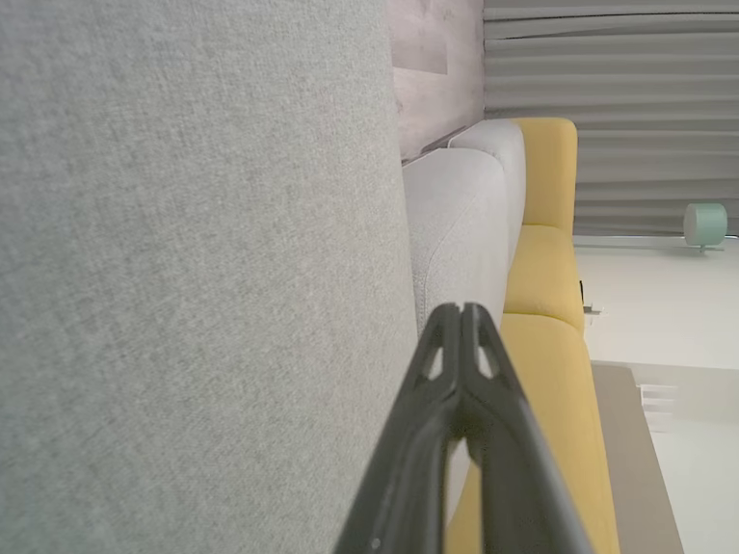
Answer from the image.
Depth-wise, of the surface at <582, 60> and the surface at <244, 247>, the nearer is the surface at <244, 247>.
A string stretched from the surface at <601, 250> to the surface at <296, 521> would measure 332.2 cm.
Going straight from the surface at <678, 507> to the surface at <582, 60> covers 284.5 cm.
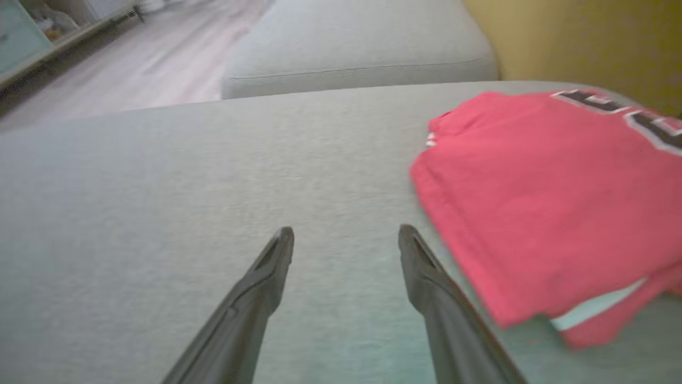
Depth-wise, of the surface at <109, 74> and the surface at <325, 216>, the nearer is the surface at <325, 216>.
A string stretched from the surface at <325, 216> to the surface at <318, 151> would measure 7.8 cm.
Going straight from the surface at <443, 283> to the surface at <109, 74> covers 222.1 cm.
